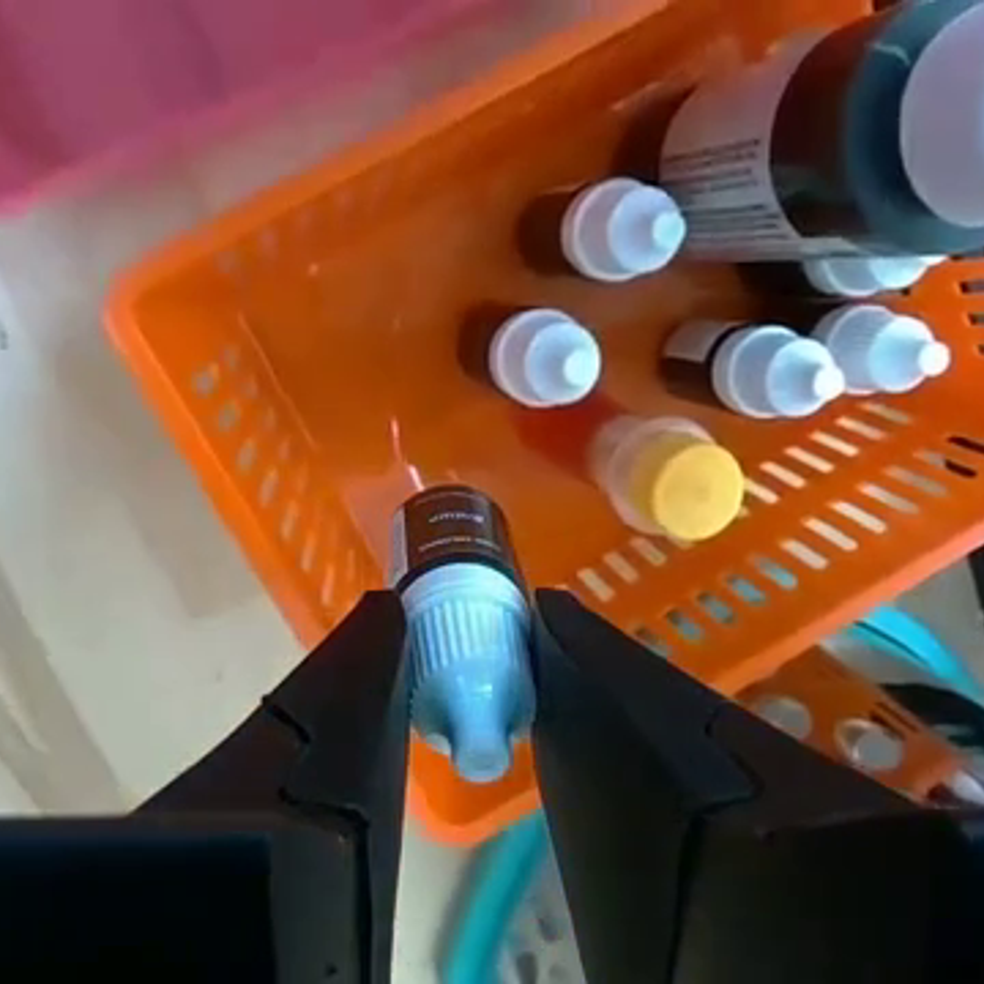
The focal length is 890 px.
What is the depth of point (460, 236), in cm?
18.7
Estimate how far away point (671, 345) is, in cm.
19.5
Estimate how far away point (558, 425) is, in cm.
20.0
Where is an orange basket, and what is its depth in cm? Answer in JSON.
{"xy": [285, 323], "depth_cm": 18.5}
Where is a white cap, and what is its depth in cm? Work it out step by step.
Pixel: (627, 230)
Opposite edges: (565, 245), (680, 211)
Apparent size = sqrt((680 - 565)**2 + (245 - 211)**2) = 120 px
Physical size ~ 2.0 cm
Depth = focal length * physical size / apparent size = 890 * 2.0 / 120 = 14.8 cm
